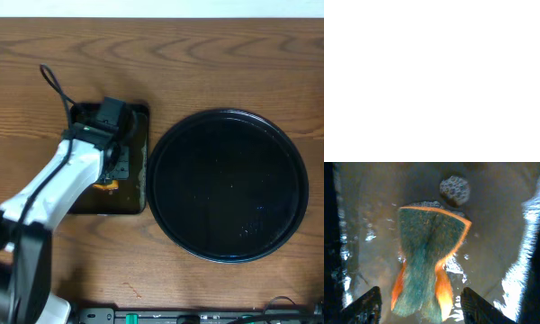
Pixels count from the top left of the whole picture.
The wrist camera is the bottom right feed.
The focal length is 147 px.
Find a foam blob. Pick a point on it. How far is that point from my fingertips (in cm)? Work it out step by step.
Where the fingertips would meet: pixel (419, 295), depth ≈ 9.5 cm
Foam blob: pixel (455, 189), depth ≈ 12.3 cm
Forward = object depth - fingertip depth = 12.3 - 9.5 = 2.8 cm
Right of the fingertips ≈ 3.0 cm
Down from the fingertips ≈ -7.9 cm
Straight-line distance = √(forward² + right² + down²) = √(2.8² + 3.0² + (-7.9)²) = 8.9 cm
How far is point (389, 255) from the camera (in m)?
0.142
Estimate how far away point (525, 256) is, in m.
0.126
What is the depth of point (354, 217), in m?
0.138
